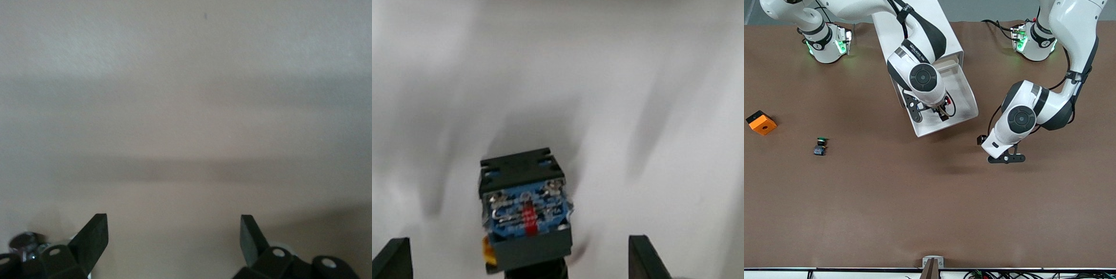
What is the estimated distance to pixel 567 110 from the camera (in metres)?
0.177

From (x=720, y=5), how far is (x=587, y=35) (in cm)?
6.7

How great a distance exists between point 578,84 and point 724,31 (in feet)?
0.253

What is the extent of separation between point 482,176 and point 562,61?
6.2 cm

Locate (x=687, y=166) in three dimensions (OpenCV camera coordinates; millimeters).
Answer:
(71, 14, 207)

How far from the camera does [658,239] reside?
0.744 feet

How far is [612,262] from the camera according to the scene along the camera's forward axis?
227mm

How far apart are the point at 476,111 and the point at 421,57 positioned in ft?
0.111

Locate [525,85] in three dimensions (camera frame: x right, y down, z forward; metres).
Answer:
(-0.015, -0.025, 0.168)

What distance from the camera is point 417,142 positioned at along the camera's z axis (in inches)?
6.57

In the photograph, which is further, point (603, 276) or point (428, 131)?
point (603, 276)

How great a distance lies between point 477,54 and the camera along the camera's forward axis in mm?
157

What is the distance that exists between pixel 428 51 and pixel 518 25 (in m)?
0.040

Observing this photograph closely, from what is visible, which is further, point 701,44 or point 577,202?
point 577,202

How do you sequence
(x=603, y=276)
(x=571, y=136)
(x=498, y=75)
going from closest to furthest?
(x=498, y=75) → (x=571, y=136) → (x=603, y=276)

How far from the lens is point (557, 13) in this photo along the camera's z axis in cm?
15.7

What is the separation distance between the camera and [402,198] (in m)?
0.176

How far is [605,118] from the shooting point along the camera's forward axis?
183 mm

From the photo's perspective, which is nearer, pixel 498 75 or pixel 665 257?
pixel 498 75

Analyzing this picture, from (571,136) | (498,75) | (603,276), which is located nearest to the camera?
(498,75)

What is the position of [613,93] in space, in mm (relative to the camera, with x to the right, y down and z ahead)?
(27, -22, 179)

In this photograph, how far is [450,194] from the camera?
0.604ft

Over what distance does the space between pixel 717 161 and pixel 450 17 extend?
0.161 m
